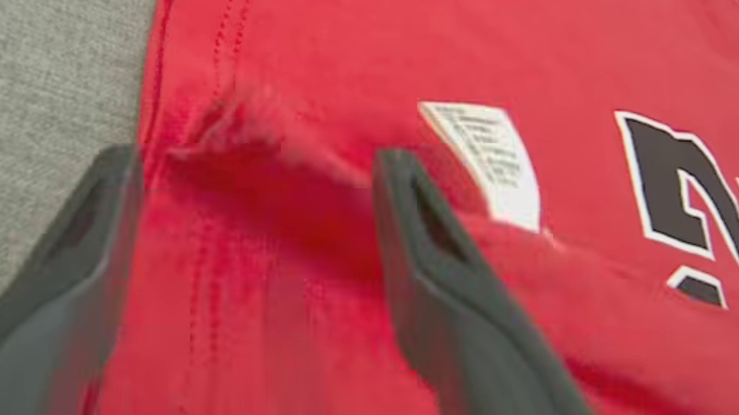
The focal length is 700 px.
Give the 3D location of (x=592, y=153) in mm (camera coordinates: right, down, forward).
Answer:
(62, -16, 211)

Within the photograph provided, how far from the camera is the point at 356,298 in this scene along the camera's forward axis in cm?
14.5

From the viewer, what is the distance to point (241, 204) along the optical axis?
135 mm

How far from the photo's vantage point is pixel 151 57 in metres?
0.135

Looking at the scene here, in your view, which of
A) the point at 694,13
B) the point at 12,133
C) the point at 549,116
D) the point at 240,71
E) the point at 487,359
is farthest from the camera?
the point at 694,13

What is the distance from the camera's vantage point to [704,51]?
286 mm

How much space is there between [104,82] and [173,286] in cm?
4.2

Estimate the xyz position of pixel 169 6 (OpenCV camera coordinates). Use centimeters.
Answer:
(-4.3, -4.4, 14.3)

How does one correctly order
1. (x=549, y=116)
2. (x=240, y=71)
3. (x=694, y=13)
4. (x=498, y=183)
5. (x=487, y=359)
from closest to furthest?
(x=487, y=359) → (x=240, y=71) → (x=498, y=183) → (x=549, y=116) → (x=694, y=13)

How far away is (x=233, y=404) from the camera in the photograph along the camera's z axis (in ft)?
0.390

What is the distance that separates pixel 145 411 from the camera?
0.357ft

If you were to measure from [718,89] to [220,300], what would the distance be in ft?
0.730

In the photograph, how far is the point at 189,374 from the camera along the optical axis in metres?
0.116

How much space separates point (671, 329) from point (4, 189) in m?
0.155

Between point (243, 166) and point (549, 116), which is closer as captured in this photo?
point (243, 166)

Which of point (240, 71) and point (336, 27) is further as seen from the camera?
point (336, 27)

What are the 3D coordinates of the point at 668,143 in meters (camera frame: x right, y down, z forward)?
(0.093, -0.021, 0.238)

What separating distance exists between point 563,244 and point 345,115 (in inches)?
2.40

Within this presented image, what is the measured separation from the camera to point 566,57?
228 millimetres

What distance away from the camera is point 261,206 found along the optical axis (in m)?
0.136

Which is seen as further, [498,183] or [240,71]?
[498,183]

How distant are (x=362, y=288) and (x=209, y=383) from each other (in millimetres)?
41

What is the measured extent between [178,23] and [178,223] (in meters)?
0.045
